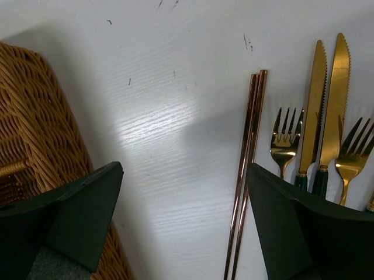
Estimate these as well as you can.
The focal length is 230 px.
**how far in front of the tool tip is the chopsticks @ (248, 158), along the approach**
1.8 inches

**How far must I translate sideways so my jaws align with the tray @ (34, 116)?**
left 5.2 inches

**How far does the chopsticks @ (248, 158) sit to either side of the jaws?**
right 2.3 inches

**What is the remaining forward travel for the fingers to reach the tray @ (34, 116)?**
2.3 inches

